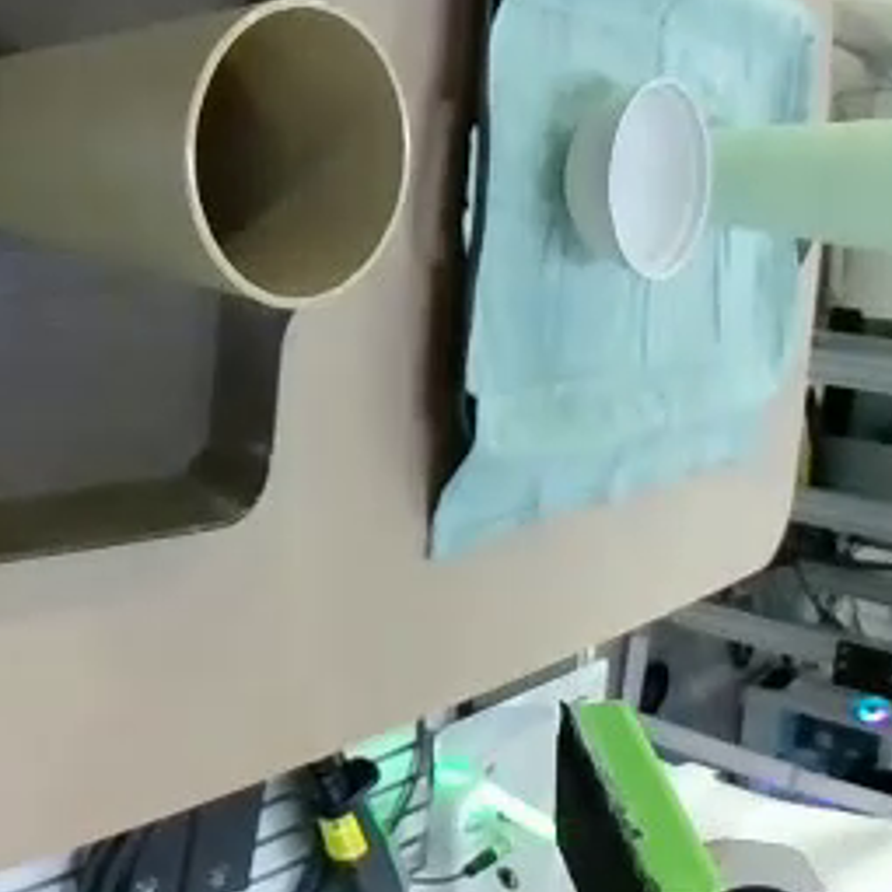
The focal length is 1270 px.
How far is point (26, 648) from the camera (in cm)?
50.6
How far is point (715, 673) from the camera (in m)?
3.086
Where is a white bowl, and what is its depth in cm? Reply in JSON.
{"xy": [641, 162], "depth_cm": 71.9}
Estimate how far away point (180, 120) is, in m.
0.324
